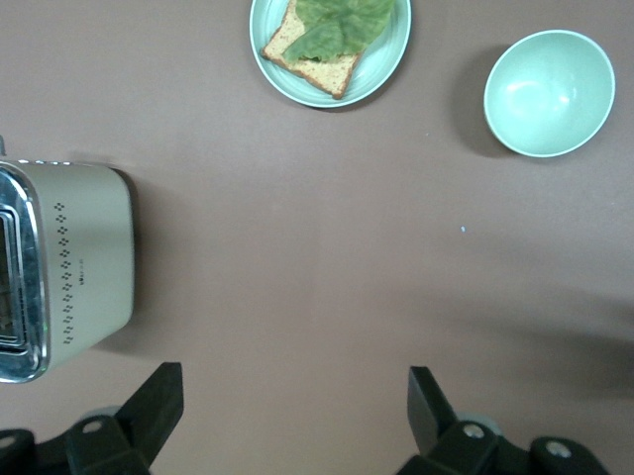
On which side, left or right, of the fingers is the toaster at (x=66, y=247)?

Left, that's it.

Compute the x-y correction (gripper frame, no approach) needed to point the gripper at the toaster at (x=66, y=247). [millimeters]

It's 280 mm left and 31 mm up.

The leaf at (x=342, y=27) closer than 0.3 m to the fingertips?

No

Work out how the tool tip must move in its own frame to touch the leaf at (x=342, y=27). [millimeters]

You'd move 36 mm right, 292 mm up and 319 mm forward.

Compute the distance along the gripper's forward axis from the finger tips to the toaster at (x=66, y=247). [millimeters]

Close to 275 mm.

